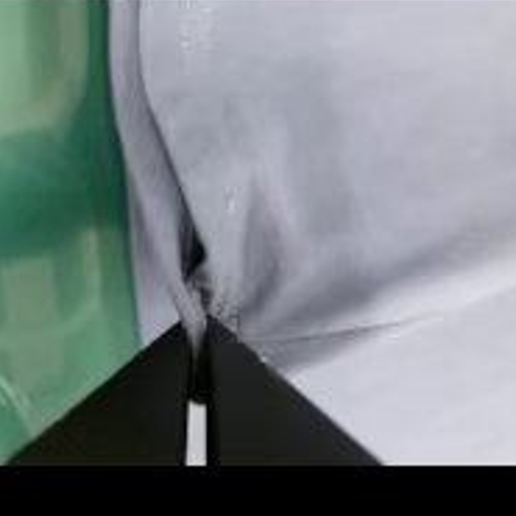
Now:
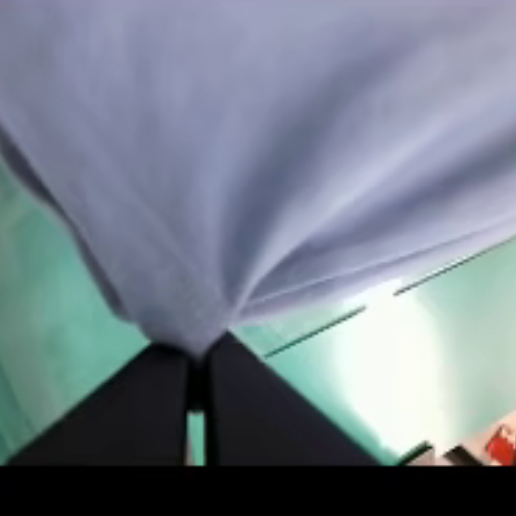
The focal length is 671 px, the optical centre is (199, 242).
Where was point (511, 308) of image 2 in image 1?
out of view
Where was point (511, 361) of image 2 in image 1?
out of view
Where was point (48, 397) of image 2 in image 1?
out of view
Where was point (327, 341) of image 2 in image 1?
out of view
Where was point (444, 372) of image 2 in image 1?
out of view
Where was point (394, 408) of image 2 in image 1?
out of view
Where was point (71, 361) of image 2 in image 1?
out of view
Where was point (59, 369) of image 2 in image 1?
out of view
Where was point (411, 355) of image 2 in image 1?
out of view
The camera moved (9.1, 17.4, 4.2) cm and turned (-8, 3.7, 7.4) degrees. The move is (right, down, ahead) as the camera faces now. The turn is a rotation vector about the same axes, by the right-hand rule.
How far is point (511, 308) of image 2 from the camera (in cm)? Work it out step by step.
In image 1: out of view, so can't triangulate
Depth by eye ~ 48.8 cm
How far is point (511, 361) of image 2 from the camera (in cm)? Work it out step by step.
In image 1: out of view, so can't triangulate
Depth by eye ~ 51.3 cm
